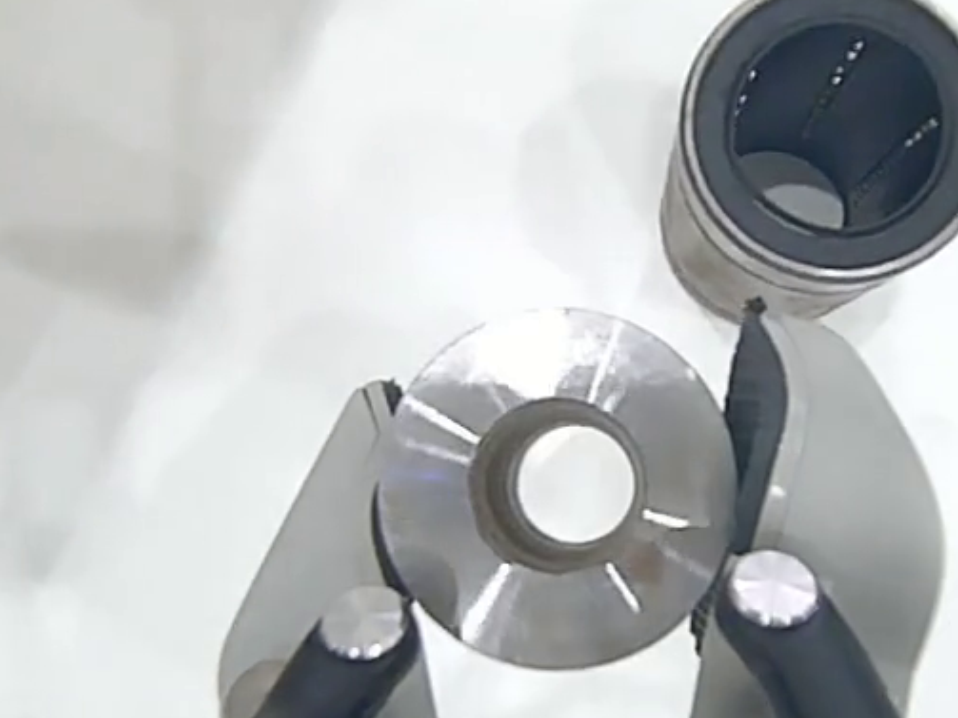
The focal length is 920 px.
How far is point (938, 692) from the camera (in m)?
0.21
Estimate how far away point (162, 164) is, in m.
0.22
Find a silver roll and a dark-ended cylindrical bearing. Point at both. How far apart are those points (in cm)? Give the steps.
Silver roll: at (541, 597), depth ~ 10.3 cm
Dark-ended cylindrical bearing: at (837, 115), depth ~ 18.2 cm
Gap across the image ~ 9.5 cm
Depth gap = 18.2 - 10.3 = 7.9 cm
Distance = sqrt(gap across the image**2 + depth gap**2) = sqrt(9.5**2 + 7.9**2) = 12.4 cm
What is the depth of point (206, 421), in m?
0.22
